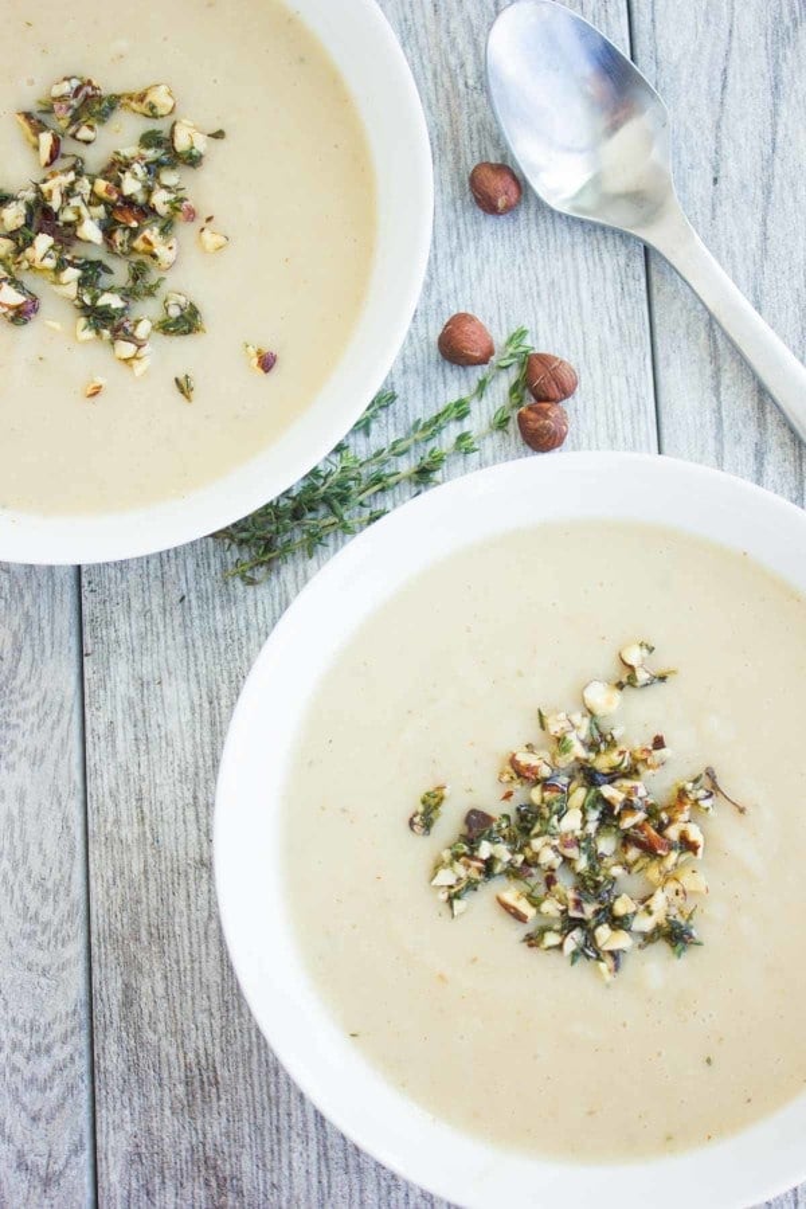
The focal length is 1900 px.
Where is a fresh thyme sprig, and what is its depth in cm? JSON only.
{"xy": [371, 473], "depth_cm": 51.7}
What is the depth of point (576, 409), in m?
0.518
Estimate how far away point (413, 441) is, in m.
0.507
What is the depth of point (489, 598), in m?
0.463
